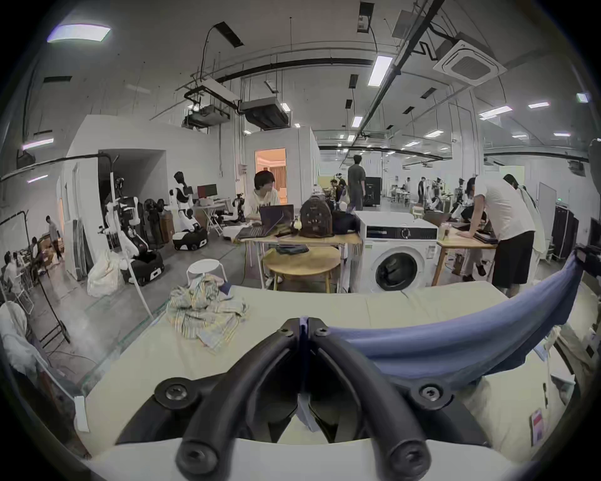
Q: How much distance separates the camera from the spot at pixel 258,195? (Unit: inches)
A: 77.4 in
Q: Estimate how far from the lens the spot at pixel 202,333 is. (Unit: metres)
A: 0.544 m
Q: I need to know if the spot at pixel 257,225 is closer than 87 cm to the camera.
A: no
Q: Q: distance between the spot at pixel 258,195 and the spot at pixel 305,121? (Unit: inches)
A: 261.1 in
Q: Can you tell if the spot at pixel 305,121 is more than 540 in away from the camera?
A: no
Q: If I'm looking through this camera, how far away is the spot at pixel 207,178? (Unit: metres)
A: 4.807 m
